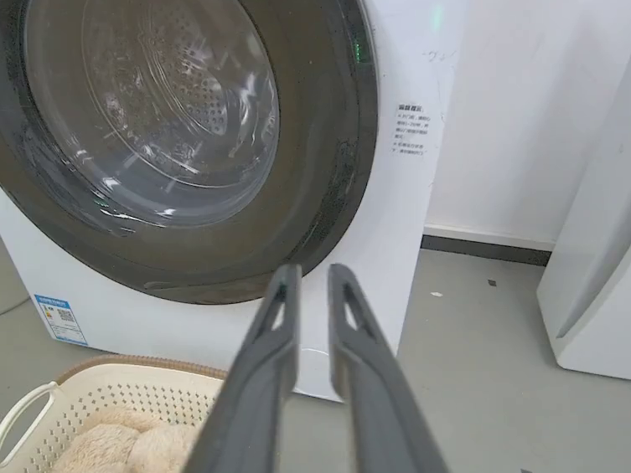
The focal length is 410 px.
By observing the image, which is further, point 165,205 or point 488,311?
point 488,311

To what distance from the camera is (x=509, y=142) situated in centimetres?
88.3

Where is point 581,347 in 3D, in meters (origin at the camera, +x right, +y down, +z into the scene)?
(0.455, 0.189, 0.699)

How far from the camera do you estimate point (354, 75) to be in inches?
13.33

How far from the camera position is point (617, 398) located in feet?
2.290

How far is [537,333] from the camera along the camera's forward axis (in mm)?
828

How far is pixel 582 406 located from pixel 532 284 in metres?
0.326

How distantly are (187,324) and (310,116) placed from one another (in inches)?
15.51

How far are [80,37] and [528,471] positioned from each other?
0.822 m

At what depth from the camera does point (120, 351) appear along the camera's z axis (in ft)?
2.321

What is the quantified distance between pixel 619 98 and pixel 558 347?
42.6cm

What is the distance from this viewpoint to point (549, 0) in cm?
75.2

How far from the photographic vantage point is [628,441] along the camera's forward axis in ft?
2.071

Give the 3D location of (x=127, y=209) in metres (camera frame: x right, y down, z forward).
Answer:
(-0.244, -0.035, 0.530)

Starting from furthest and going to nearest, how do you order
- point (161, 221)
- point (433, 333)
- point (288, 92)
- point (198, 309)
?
point (433, 333) → point (198, 309) → point (161, 221) → point (288, 92)

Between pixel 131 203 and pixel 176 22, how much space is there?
9.07 inches

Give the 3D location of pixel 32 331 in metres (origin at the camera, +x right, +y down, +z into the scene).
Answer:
(-0.570, 0.192, 0.801)

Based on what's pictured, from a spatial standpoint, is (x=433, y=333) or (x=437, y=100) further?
(x=433, y=333)

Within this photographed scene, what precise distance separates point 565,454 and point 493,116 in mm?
633

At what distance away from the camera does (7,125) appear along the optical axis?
18.74 inches

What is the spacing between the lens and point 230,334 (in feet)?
1.999

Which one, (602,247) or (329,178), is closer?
(329,178)

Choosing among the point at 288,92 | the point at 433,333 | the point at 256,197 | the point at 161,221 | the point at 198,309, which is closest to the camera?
the point at 288,92
